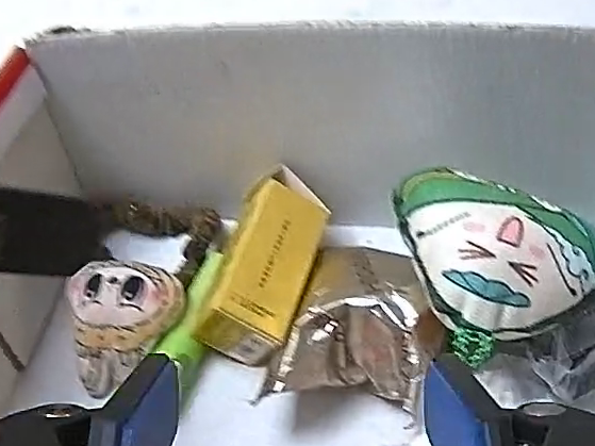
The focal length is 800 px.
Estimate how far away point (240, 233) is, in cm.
33.4
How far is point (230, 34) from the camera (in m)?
0.314
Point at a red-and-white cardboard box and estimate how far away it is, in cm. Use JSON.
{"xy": [590, 122], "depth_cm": 30.1}
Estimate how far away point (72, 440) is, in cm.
9.2
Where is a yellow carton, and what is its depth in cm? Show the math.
Location: (270, 252)
Edge pixels: (232, 357), (300, 179)
Span in pixels = √((300 − 232)² + (357 − 179)²) = 191 px
Physical span ≈ 8.3 cm
Distance from the camera = focal length × physical span / span in pixels = 800 × 8.3 / 191 = 34.8 cm
